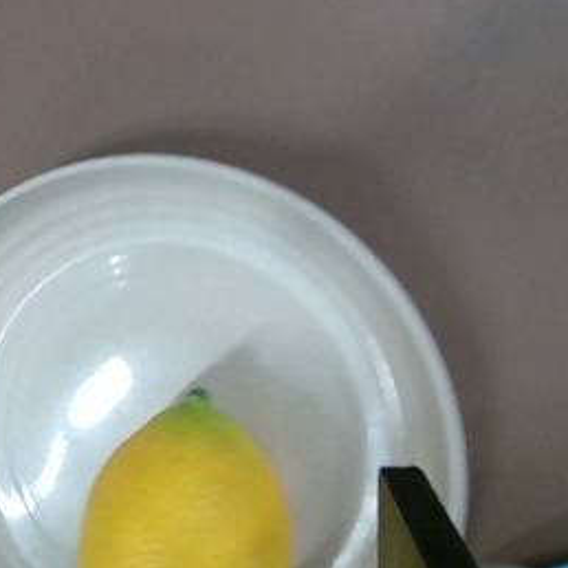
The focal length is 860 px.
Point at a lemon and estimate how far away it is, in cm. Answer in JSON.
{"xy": [186, 531], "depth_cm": 22.1}
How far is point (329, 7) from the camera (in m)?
0.27
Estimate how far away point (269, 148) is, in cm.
27.3
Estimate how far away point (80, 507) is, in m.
0.28
